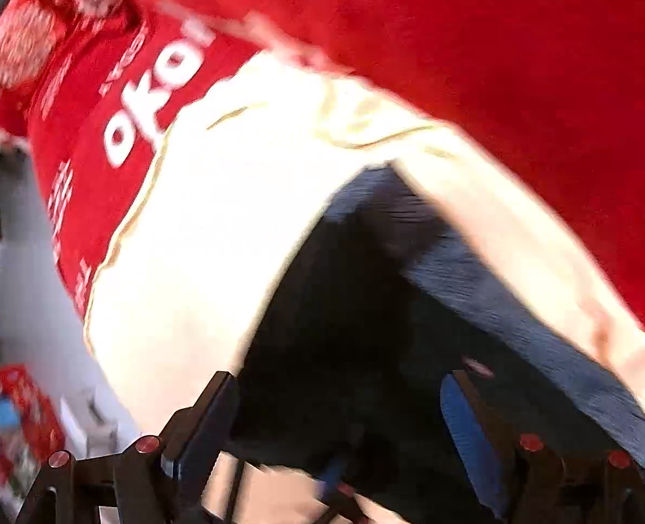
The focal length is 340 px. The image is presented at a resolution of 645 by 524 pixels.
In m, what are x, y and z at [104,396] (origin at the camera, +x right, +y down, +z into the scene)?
(-0.984, 0.575, 1.179)

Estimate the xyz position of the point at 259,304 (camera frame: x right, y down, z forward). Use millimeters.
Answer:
(-50, 34, 265)

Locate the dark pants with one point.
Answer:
[347, 310]

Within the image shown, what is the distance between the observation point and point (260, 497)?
260 mm

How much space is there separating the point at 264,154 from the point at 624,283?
29.7 cm

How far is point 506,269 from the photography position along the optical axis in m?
0.20

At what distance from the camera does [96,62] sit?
0.50 m

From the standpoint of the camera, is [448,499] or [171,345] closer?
[448,499]

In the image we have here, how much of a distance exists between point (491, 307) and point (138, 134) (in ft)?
1.42

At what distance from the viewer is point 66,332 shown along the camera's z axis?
134.4cm

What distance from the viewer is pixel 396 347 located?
20.5cm

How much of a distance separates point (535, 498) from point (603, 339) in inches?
7.94

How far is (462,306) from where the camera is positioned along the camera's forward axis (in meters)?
0.20

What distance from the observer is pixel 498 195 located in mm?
205

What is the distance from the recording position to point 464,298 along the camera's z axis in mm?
206

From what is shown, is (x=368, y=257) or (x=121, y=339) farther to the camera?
(x=121, y=339)

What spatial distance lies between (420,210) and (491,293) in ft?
0.24

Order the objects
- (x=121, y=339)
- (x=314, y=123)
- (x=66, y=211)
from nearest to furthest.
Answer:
(x=314, y=123) → (x=121, y=339) → (x=66, y=211)
